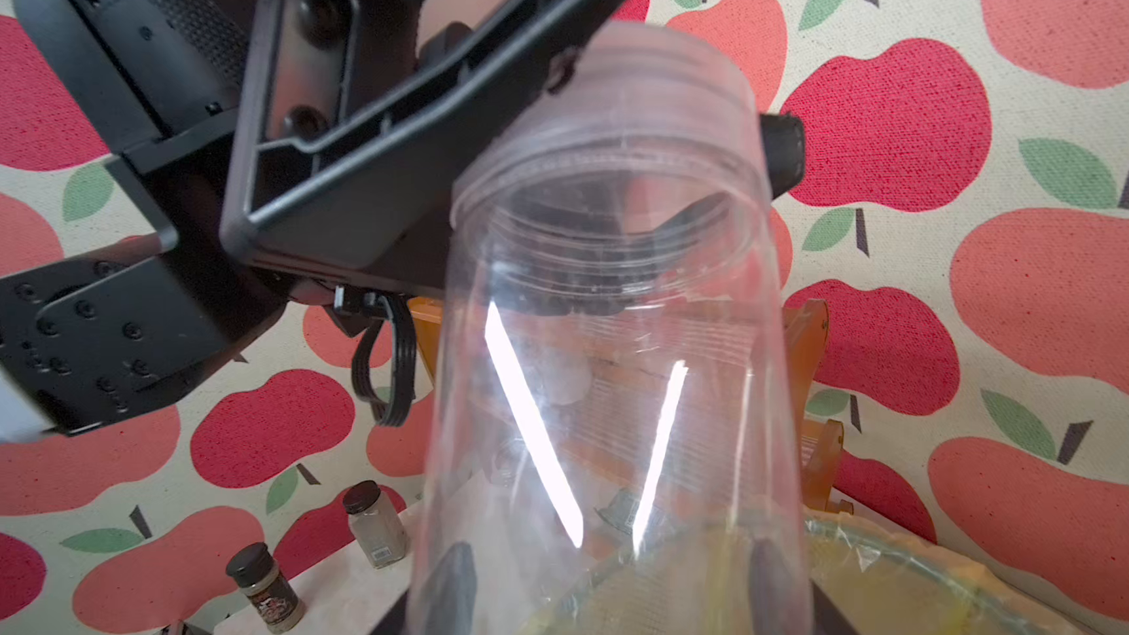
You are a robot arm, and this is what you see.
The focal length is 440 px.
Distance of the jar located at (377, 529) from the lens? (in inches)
approx. 22.9 in
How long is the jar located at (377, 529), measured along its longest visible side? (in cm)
approx. 11.2 cm
